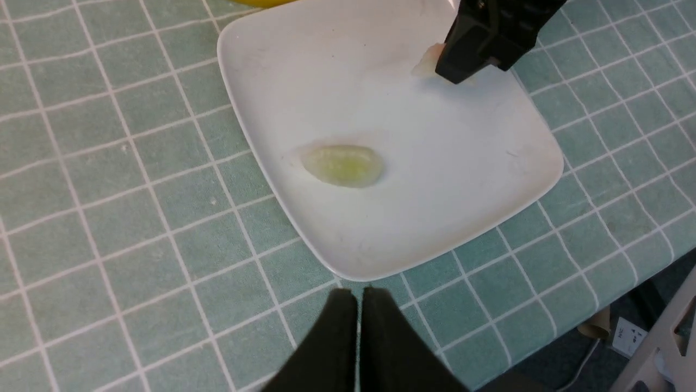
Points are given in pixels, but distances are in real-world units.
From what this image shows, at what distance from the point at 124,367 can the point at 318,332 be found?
27.2 cm

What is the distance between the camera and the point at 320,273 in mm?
360

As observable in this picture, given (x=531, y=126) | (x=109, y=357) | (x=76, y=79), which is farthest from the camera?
(x=531, y=126)

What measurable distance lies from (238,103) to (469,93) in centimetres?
20.4

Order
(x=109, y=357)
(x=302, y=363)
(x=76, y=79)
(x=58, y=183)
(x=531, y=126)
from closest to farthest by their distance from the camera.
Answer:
(x=302, y=363), (x=109, y=357), (x=58, y=183), (x=76, y=79), (x=531, y=126)

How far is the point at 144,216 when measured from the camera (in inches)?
13.58

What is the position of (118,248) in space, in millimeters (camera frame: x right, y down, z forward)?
(-157, 31, 335)

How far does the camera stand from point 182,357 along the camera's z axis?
1.059 feet

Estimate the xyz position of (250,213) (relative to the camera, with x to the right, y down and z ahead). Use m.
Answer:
(-0.074, 0.008, 0.362)

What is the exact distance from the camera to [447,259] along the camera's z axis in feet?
1.269

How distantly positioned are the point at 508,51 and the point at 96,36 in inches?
11.96

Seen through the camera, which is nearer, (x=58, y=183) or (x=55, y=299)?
(x=55, y=299)

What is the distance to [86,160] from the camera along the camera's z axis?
0.348 m

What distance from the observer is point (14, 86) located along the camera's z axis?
1.156ft

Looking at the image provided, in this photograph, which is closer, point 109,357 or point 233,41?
point 109,357

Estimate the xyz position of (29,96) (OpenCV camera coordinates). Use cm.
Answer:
(-23.0, -7.6, 35.3)

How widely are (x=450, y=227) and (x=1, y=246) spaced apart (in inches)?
12.43

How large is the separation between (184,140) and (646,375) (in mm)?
454

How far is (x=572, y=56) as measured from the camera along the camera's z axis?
48.7 cm

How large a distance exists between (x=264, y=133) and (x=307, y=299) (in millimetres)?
130

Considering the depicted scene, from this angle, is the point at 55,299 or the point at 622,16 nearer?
the point at 55,299

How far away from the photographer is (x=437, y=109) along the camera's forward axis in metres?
0.428

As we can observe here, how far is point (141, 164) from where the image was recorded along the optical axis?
0.356 metres
